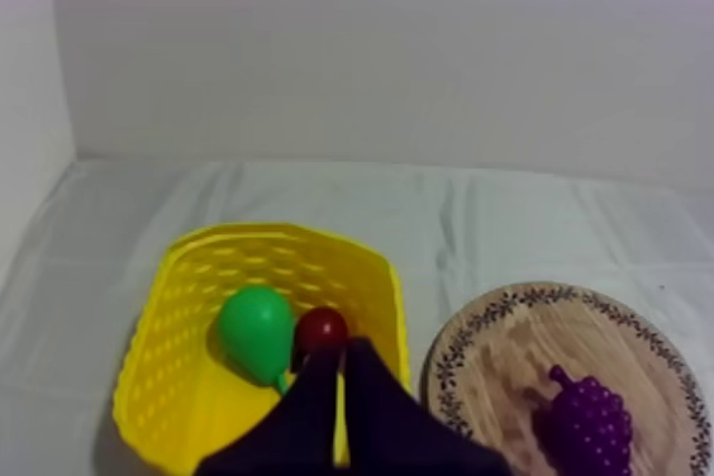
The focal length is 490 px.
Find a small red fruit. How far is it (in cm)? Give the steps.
Location: (318, 332)
Opposite edges: (294, 346), (344, 318)
Span in the image = √((344 - 294)² + (346 - 318)²) = 57 px
True span ≈ 5.1 cm
Depth = focal length · true span / span in the image = 490 · 5.1 / 57 = 43.8 cm
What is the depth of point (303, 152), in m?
0.74
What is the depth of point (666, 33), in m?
0.58
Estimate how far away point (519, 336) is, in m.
0.48
